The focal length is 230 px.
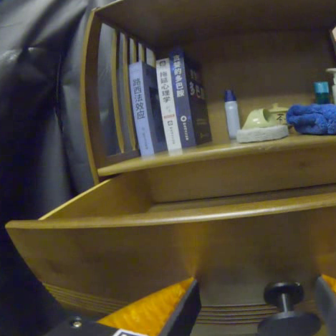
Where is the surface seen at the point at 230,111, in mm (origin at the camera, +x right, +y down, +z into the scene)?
(139, -157, 534)

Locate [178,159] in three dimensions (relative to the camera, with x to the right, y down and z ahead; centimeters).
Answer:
(1.5, -1.4, 34.3)

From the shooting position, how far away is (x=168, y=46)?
0.647 metres

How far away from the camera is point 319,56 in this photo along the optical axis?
50.5cm

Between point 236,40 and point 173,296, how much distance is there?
71.7 centimetres

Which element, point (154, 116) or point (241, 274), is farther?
point (154, 116)

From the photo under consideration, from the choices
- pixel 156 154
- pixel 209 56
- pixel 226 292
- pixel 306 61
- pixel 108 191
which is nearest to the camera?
pixel 226 292

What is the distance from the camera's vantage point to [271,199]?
39.4cm

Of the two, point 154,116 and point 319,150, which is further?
point 154,116

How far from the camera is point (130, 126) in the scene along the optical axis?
52.4 centimetres

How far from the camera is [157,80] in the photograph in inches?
20.67

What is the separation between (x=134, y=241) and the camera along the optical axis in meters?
0.146

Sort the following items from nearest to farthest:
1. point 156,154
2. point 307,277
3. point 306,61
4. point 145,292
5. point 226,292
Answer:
point 307,277, point 226,292, point 145,292, point 156,154, point 306,61

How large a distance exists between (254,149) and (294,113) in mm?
191

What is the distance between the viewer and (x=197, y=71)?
590mm

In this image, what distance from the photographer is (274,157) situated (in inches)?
16.07

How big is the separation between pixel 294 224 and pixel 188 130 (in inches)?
17.04

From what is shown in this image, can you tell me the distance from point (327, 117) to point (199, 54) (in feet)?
1.601

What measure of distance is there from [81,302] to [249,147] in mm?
299

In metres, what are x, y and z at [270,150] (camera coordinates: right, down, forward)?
(0.134, -0.028, 0.290)

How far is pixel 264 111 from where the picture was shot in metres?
0.363

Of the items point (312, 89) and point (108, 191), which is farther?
point (312, 89)

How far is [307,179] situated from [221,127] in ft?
1.042
